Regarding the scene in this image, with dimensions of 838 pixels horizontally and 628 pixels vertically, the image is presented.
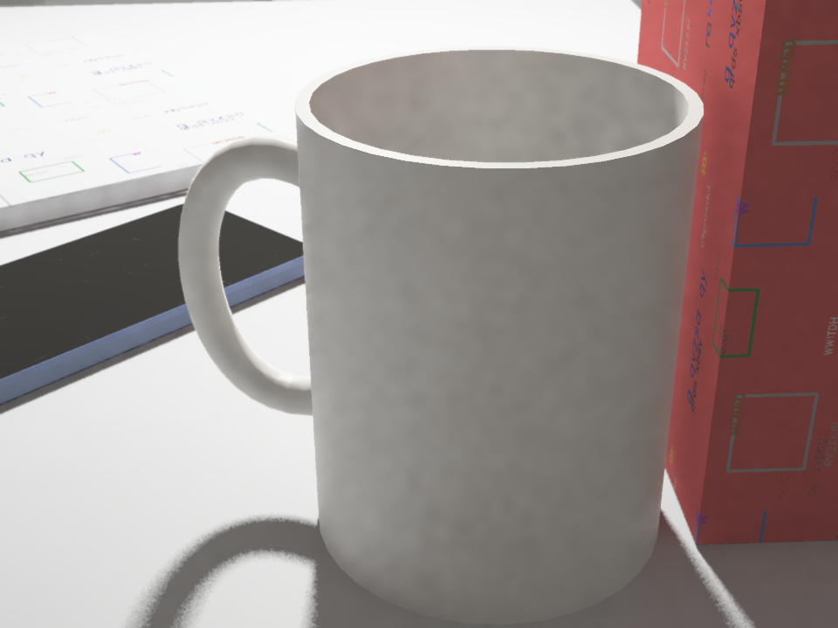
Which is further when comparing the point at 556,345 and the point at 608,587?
the point at 608,587

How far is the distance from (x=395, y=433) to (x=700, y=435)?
79 mm

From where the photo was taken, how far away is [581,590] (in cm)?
26.1

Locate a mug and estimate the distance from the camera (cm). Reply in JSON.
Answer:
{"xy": [476, 317], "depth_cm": 22.4}

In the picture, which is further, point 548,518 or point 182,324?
point 182,324

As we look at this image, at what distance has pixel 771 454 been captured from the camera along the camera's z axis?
0.271 m

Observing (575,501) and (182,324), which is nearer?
(575,501)

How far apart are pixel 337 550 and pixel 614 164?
0.118m

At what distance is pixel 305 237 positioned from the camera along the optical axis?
0.250 meters

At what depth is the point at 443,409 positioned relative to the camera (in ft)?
0.772

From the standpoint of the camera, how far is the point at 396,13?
2.565ft

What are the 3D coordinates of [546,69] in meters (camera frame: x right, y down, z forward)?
(0.031, -0.059, 0.283)

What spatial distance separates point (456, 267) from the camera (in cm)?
22.0

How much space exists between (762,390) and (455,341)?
0.080 metres

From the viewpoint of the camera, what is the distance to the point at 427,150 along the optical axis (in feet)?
0.959

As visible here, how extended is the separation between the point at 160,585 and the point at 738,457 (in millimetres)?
138

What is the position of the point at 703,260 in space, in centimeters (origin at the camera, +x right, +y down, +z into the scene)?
(6.6, -1.2, 27.0)

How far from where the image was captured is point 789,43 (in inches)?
8.91
